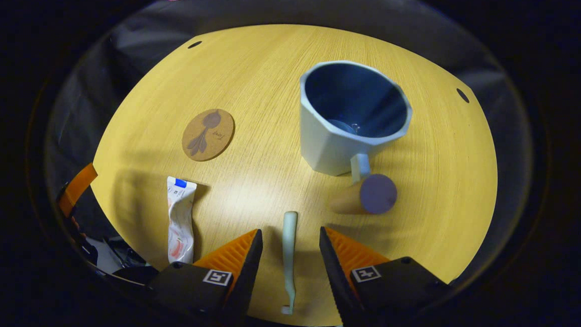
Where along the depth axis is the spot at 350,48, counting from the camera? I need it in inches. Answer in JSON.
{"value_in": 9.5}
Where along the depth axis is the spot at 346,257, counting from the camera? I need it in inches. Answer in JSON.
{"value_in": 3.4}
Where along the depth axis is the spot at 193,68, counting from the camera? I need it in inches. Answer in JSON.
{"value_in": 9.8}
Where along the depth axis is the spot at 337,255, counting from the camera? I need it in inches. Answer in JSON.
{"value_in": 3.6}
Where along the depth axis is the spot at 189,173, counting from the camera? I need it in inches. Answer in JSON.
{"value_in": 7.2}
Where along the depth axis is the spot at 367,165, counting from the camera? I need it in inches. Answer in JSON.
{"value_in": 3.5}
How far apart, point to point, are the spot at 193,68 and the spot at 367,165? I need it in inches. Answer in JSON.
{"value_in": 15.3}
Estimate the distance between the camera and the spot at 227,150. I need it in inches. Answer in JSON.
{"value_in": 7.5}
